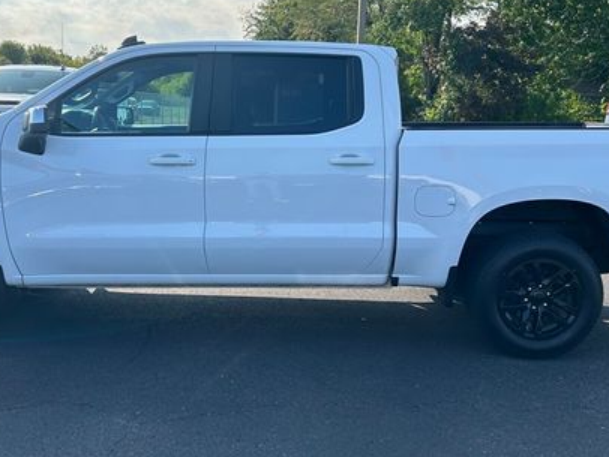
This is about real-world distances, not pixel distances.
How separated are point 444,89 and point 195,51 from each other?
68.0 ft

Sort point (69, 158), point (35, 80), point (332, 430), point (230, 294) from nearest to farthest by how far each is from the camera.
point (332, 430) → point (69, 158) → point (230, 294) → point (35, 80)

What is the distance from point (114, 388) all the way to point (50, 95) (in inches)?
74.9

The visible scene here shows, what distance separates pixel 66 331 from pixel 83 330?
0.12 metres

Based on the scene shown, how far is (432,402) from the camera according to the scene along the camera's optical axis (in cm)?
432

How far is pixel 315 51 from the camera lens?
16.2ft

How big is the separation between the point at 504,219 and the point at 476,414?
1472mm

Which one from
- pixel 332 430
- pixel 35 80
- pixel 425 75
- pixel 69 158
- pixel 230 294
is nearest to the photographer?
pixel 332 430

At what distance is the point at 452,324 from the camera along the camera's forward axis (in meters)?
5.81

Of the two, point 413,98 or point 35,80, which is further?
point 413,98

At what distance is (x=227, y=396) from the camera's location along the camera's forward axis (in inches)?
169

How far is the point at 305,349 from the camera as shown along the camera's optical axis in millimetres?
5108

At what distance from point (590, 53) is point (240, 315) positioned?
2210 centimetres

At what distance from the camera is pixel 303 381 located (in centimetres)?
456

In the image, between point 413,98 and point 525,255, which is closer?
point 525,255

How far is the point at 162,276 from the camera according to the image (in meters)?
4.83

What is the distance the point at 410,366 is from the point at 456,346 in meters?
0.56

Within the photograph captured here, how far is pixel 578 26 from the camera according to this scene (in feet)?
79.3

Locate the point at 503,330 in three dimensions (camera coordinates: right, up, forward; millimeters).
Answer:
(1296, -664, 4982)

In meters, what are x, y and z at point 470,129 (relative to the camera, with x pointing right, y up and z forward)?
(1.07, 0.64, 4.88)

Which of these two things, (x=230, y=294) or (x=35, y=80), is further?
(x=35, y=80)

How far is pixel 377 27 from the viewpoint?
2452 cm

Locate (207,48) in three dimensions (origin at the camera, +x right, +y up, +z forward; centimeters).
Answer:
(-64, 120, 488)
